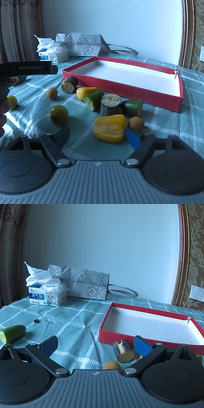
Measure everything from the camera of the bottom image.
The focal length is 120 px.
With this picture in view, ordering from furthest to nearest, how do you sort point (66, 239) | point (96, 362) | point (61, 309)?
point (66, 239) > point (61, 309) > point (96, 362)

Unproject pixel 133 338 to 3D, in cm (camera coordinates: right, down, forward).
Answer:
(6.3, 6.5, 22.4)

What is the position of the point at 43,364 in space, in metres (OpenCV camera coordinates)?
(-0.037, 0.038, 0.062)

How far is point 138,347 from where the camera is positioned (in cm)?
12.4

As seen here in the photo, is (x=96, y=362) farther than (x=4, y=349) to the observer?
Yes

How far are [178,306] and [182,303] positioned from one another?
35mm

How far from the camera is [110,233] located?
0.680 metres

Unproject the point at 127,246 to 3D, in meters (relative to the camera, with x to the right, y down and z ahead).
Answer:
(0.172, -0.389, 0.691)

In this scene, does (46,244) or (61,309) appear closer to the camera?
(61,309)

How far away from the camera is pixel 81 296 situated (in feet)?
1.618

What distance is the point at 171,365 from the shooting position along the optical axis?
5.8 centimetres

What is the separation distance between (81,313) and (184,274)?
2.166 feet

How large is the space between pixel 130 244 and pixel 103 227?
0.220m

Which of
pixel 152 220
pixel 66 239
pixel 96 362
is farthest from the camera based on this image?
pixel 66 239

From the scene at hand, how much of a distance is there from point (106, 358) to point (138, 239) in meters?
0.739

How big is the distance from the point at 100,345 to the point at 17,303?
0.388 m

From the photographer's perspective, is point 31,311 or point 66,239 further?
point 66,239

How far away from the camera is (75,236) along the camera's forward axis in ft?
2.372

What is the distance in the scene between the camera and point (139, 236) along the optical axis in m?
0.650

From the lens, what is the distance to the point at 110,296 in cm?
58.6

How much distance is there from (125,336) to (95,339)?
0.243 feet

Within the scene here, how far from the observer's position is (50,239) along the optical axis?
0.751 m

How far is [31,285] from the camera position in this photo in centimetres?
38.3
